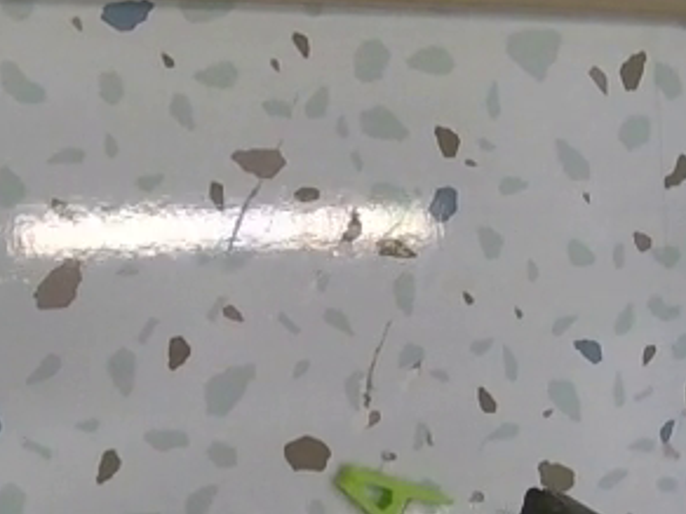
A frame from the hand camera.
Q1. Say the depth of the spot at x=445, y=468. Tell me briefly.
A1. 37.4 cm or so.

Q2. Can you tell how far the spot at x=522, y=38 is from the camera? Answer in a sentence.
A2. The camera is 40.9 cm from the spot at x=522, y=38.

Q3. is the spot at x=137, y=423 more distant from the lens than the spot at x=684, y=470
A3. no

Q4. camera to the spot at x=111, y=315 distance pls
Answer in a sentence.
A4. It's roughly 33.0 cm from the lens.

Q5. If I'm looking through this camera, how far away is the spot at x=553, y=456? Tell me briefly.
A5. Roughly 39.5 cm.

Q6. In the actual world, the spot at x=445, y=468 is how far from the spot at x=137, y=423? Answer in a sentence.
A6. I'd say 12.9 cm.

